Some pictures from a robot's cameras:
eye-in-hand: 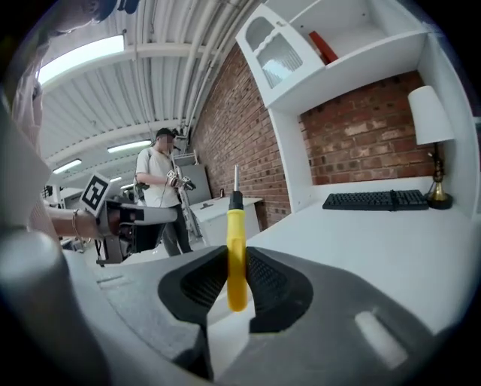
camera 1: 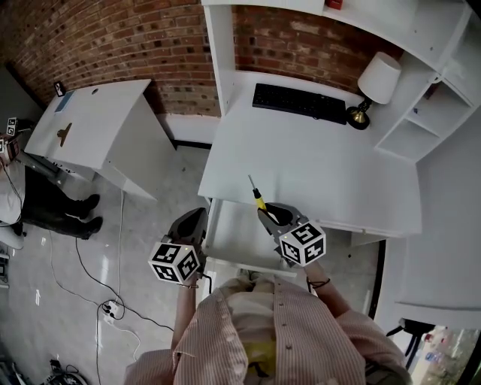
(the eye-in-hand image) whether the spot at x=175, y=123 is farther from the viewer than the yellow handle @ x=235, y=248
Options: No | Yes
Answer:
Yes
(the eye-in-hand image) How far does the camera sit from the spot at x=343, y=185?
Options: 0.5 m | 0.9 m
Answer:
0.5 m
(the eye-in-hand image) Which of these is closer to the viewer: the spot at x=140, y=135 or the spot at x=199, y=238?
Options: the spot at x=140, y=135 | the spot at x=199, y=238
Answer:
the spot at x=199, y=238
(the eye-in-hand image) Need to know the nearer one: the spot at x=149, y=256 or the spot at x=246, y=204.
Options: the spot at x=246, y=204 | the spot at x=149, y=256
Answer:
the spot at x=246, y=204
